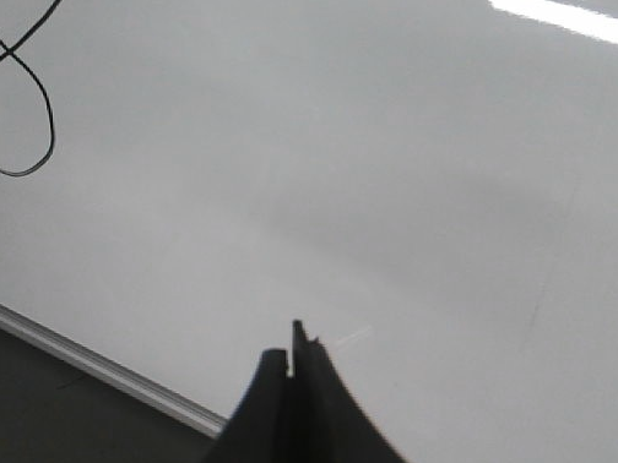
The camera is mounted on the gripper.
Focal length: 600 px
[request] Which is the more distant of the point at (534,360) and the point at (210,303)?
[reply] the point at (210,303)
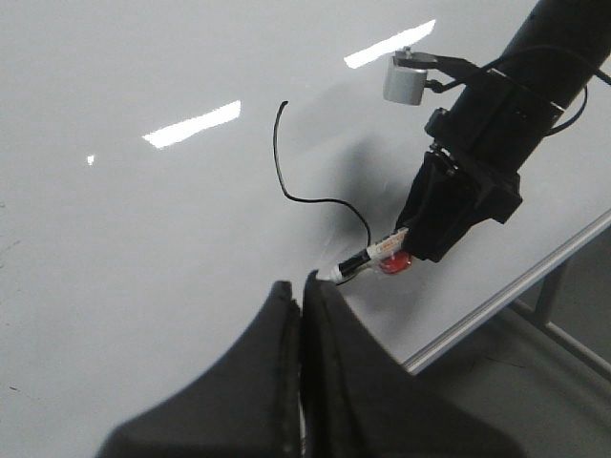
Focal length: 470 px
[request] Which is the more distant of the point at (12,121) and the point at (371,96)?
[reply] the point at (371,96)
